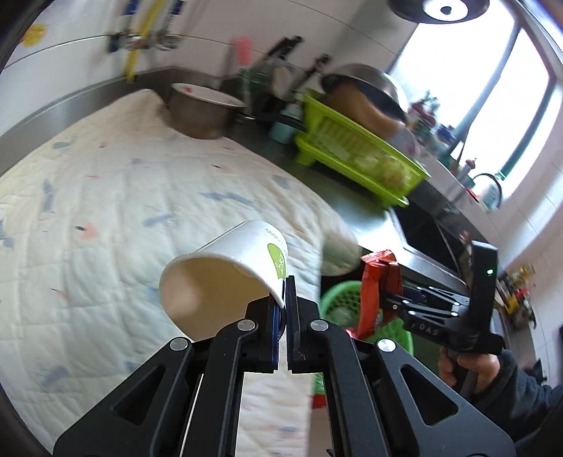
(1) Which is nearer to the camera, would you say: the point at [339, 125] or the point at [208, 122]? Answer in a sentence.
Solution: That's the point at [208, 122].
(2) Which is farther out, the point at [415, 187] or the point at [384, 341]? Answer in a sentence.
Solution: My answer is the point at [415, 187].
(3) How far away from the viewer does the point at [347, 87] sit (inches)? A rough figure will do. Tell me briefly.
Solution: 17 in, roughly.
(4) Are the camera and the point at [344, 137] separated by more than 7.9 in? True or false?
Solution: true
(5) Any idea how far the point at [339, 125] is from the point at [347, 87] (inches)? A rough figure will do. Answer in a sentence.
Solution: I get 4 in.
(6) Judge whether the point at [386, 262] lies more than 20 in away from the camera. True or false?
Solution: false
